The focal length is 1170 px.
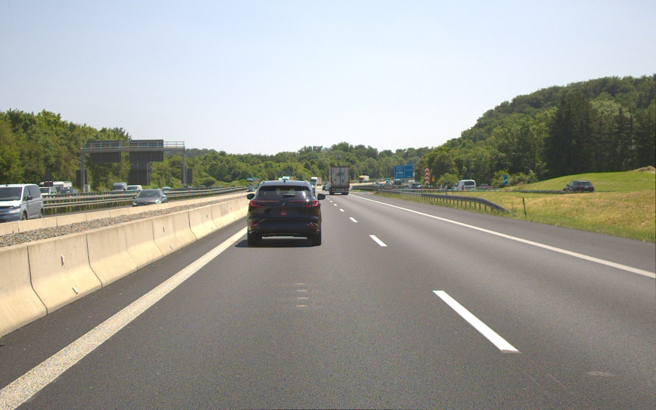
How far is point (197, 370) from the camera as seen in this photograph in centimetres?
952

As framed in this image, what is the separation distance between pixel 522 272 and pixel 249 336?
8.83 meters

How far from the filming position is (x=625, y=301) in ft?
50.0

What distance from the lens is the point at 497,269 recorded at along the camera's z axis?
2055 centimetres

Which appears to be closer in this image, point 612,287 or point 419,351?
point 419,351

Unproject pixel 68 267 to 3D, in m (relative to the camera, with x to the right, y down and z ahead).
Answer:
(-3.26, 0.84, 14.83)

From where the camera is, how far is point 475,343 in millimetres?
11148

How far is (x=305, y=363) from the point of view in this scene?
9879mm

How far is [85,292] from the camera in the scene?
48.8ft

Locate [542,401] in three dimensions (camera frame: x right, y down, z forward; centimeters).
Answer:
(152, 140, 821)

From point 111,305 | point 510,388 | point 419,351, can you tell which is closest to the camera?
point 510,388

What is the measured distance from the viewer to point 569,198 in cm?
6600

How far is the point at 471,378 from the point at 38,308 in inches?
220

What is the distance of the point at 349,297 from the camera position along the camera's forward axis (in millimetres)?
15458

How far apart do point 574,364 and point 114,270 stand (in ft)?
30.3

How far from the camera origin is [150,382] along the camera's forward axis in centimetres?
884

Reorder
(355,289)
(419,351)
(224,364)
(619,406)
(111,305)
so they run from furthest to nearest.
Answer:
(355,289), (111,305), (419,351), (224,364), (619,406)

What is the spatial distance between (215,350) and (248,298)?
465 cm

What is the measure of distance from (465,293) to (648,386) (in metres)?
7.36

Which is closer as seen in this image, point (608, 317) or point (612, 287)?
point (608, 317)

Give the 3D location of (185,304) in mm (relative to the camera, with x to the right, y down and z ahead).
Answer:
(-1760, 1288, 14684)

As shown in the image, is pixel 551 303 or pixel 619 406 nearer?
pixel 619 406

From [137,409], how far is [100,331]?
4293 mm
